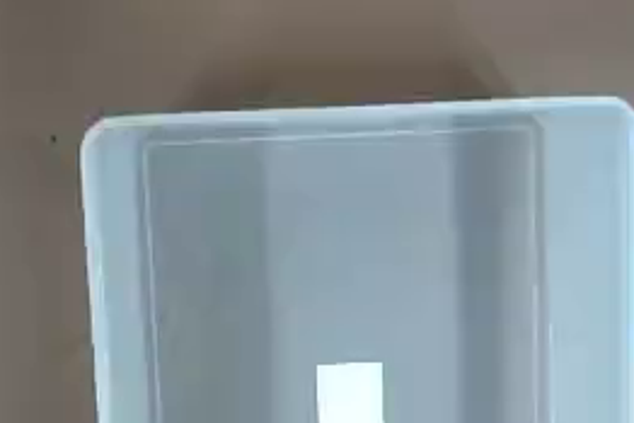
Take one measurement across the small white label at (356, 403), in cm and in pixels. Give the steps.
True size ≈ 3.4 cm
Edges: (318, 403), (381, 403)
Size in the image = 381 - 318 = 63 px
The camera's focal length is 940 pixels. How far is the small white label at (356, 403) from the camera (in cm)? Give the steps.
Distance = focal length · true size / size in the image = 940 · 3.4 / 63 = 50.7 cm
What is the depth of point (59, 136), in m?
0.501
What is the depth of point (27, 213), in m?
0.505
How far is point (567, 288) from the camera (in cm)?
48.4
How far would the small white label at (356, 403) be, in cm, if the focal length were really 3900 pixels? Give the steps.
Distance = focal length · true size / size in the image = 3900 · 3.4 / 63 = 210.5 cm
